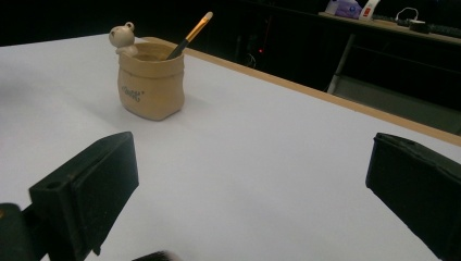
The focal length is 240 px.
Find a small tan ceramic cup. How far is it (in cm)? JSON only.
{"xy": [151, 91], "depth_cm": 27.3}
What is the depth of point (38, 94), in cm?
31.8
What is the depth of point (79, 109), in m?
0.299
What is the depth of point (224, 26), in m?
1.515
